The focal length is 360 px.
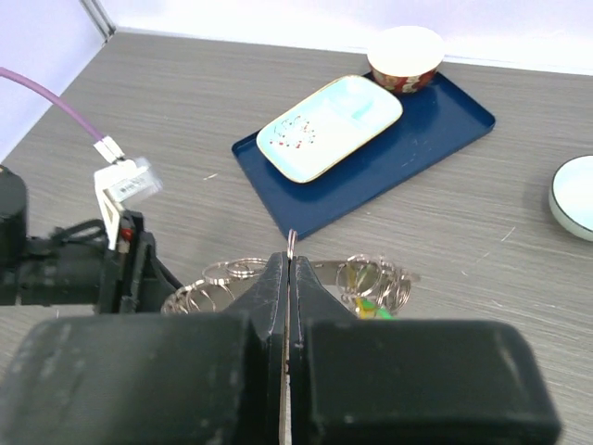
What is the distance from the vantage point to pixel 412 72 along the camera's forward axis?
54.3 cm

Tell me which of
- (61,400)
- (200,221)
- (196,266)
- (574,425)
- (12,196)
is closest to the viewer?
(61,400)

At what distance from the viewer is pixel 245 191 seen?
1.792ft

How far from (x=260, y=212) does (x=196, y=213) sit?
0.098m

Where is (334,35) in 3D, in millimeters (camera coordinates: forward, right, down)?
(681, 70, -351)

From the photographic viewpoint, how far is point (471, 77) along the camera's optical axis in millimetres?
590

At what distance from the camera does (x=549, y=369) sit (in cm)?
37.4

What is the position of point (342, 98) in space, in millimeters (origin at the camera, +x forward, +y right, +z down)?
(586, 72, -199)

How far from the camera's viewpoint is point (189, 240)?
0.518 m

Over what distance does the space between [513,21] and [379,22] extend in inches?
8.29

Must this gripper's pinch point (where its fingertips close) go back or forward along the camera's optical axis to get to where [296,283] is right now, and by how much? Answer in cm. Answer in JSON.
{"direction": "back", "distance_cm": 4.0}

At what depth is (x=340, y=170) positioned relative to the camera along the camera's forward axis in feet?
1.757

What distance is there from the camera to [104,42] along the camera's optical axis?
86.6 centimetres

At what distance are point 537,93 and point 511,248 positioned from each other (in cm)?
27.9

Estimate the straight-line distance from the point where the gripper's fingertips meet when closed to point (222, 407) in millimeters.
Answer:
117

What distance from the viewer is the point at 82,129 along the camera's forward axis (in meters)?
0.677

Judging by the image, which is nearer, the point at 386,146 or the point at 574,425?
the point at 574,425

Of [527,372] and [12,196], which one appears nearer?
[527,372]

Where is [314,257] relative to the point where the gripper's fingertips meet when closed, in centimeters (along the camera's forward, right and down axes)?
(32.6, 2.5, 2.8)

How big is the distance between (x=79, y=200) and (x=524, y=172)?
2.212 ft

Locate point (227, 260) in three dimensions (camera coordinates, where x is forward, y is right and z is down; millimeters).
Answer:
(492, -95, 53)

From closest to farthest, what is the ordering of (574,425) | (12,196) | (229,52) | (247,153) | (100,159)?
(12,196), (574,425), (247,153), (100,159), (229,52)

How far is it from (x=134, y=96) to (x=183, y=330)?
2.544ft

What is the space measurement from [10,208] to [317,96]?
0.458 meters

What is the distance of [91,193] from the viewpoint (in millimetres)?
592

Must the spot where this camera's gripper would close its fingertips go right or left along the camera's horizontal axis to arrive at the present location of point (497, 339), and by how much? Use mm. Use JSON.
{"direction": "right", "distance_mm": 21}

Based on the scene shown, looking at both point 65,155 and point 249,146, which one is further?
point 65,155
